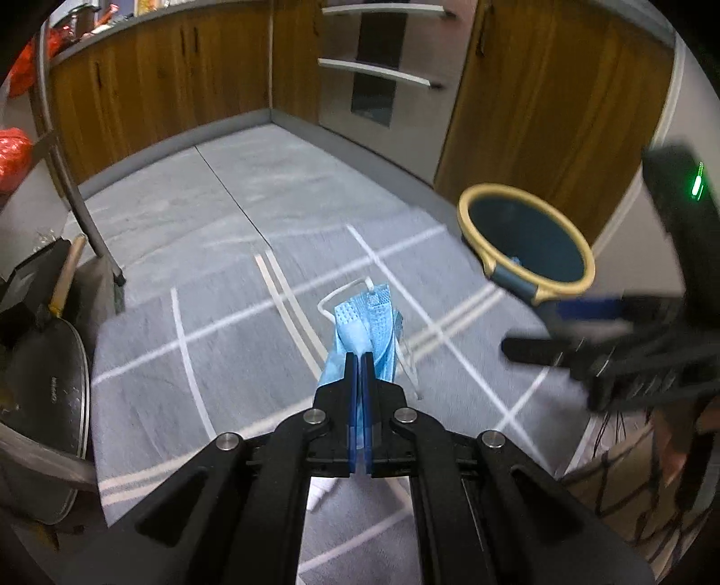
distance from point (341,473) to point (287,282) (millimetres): 264
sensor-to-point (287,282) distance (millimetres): 311
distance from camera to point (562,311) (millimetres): 178
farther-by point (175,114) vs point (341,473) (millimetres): 816
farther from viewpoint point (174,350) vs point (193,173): point (193,173)
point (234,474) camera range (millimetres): 55
